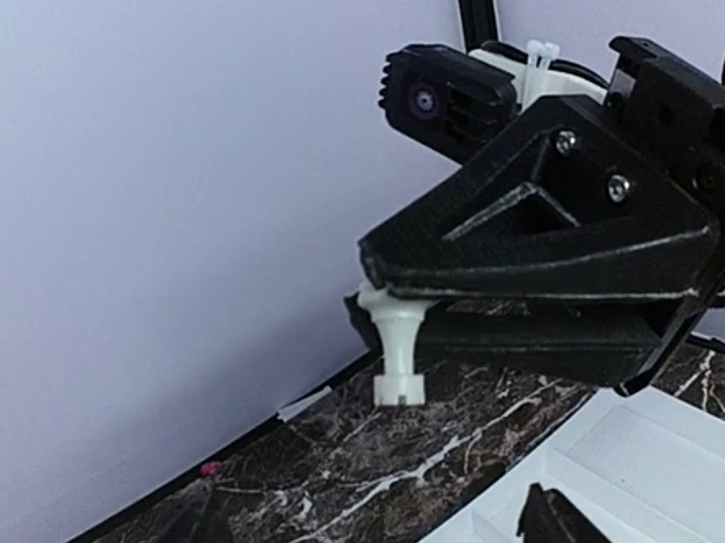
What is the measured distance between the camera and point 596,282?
119 millimetres

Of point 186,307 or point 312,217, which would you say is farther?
point 312,217

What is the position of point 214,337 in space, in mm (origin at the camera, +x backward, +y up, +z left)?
(-504, -61, 136)

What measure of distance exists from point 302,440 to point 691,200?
45.1 cm

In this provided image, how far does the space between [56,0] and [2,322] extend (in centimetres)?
24.5

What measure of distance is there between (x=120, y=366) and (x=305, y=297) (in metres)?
0.196

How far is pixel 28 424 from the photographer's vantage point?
0.403 meters

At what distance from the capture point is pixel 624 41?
0.142 meters

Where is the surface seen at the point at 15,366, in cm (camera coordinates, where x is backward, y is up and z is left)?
(-38.7, -8.1, 27.5)

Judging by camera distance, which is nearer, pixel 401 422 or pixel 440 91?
pixel 440 91

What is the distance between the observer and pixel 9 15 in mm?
316

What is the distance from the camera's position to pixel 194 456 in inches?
20.44

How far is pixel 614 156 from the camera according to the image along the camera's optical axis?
0.131 metres

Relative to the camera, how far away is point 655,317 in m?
0.134

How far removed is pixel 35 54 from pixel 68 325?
211mm

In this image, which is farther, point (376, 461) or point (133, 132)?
point (376, 461)

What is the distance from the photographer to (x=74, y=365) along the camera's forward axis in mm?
420

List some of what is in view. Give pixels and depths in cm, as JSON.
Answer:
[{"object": "white chessman", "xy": [396, 350], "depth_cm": 12.3}]
